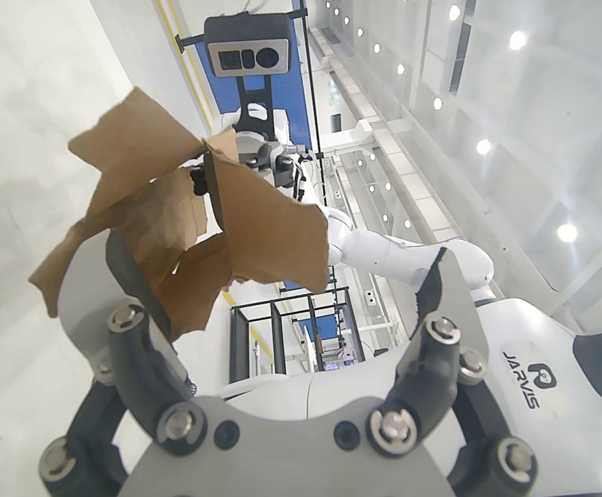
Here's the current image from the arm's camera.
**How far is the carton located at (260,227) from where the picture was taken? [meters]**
0.120 m

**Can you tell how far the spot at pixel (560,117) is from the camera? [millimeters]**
3345 mm

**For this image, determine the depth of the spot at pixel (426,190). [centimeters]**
571.4 cm

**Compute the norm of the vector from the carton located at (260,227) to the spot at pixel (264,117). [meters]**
0.224 m

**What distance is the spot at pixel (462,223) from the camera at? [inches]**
207.6 in

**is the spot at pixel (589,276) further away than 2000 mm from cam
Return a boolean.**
true

